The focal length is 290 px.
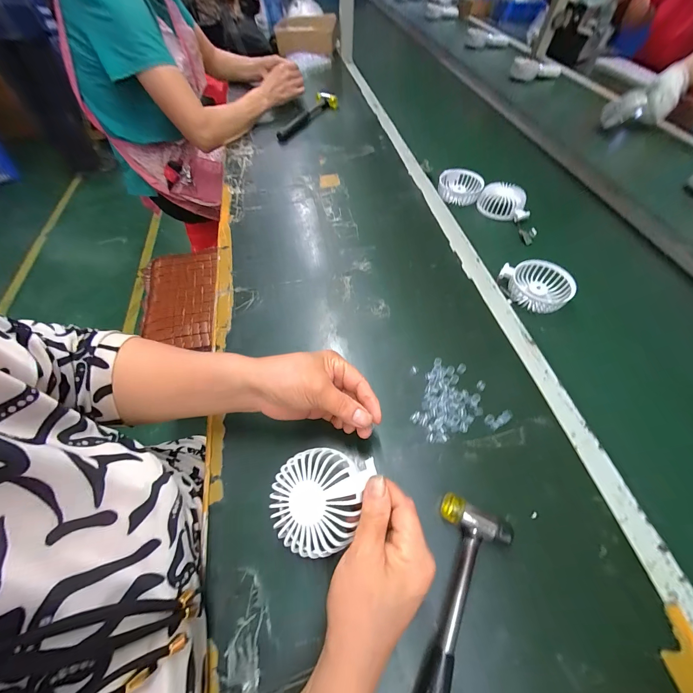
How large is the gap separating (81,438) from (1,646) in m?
0.136

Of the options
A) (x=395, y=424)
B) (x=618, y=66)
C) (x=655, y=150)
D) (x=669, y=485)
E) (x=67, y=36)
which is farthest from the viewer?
(x=618, y=66)

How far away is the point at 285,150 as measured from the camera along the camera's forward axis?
722mm

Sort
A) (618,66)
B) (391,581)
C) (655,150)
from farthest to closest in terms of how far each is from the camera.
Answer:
(618,66) > (655,150) > (391,581)

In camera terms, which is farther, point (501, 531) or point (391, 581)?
point (501, 531)

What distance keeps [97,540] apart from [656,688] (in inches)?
17.01

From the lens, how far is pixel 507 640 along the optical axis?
24.7 centimetres

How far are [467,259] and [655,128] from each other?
846mm

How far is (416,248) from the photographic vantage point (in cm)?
50.6

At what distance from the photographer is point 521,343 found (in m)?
0.404

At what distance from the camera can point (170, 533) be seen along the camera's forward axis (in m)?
0.243

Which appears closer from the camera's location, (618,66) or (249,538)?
(249,538)

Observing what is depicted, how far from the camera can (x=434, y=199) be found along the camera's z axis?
0.591m

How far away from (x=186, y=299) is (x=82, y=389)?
477 millimetres

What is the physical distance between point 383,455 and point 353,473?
0.263 ft

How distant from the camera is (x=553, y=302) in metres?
0.434

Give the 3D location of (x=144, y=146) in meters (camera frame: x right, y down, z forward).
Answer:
(-0.534, -0.527, 0.779)

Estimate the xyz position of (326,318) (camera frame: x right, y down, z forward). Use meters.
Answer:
(-0.030, -0.042, 0.439)

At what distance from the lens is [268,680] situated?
0.782ft

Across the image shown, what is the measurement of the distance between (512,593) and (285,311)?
410 mm

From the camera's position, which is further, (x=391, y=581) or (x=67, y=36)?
(x=67, y=36)

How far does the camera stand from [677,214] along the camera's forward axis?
2.302ft

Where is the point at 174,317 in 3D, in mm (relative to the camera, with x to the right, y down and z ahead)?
(-393, -67, 675)
